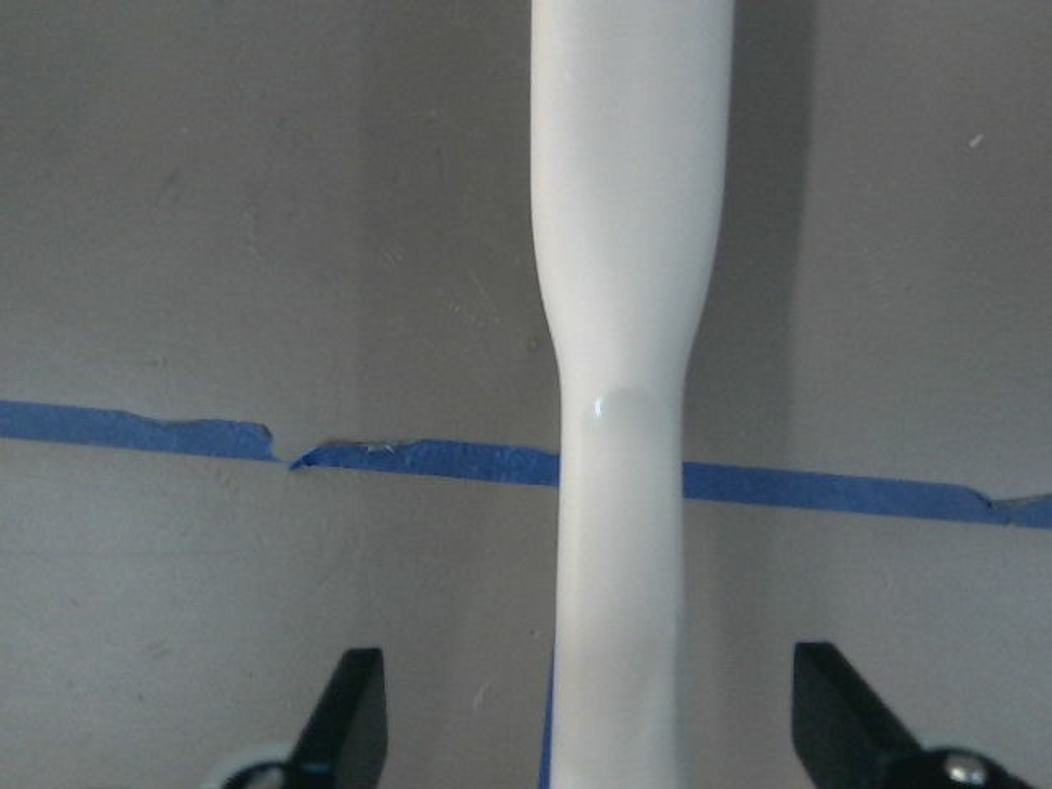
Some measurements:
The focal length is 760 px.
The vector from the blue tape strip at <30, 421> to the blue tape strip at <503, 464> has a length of 12 centimeters.
